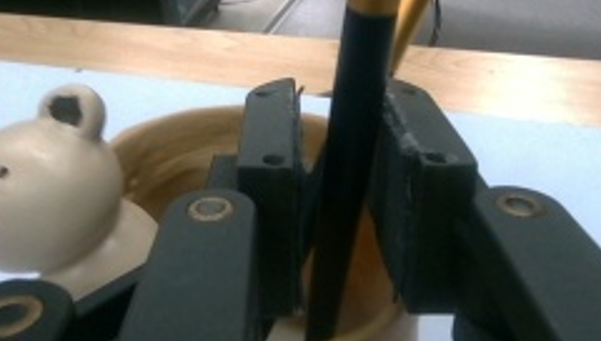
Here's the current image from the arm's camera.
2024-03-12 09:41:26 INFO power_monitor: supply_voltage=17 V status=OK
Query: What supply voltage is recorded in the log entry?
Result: The recorded supply voltage is 17 V.
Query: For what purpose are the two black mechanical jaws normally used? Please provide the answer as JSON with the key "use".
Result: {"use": "gripping and holding objects"}
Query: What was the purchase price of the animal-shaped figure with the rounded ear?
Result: Cannot be determined from the photo.
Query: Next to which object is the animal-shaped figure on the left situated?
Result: Next to the round tan container.
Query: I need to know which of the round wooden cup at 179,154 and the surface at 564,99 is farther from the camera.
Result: surface at 564,99
